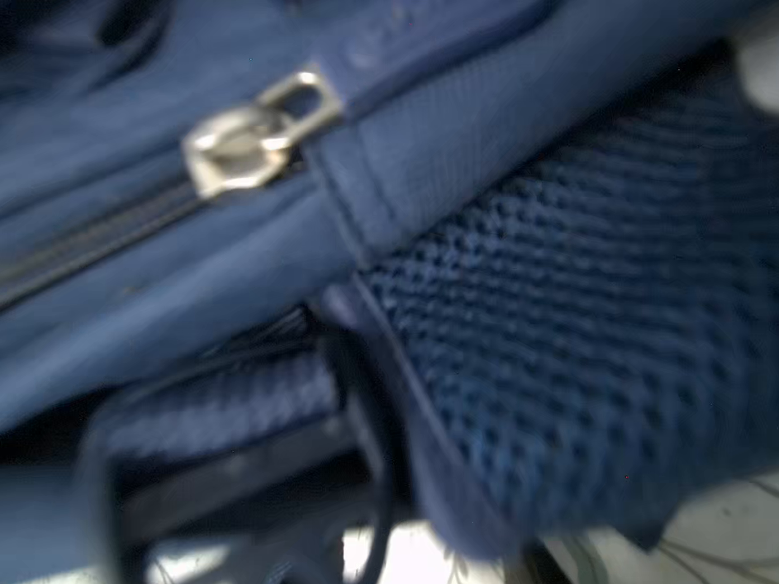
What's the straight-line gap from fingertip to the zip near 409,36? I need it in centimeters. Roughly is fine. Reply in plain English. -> Measured from the fingertips, the zip near 409,36 is 10 cm away.
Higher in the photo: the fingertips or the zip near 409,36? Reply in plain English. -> In the photo, the zip near 409,36 appears higher than the fingertips.
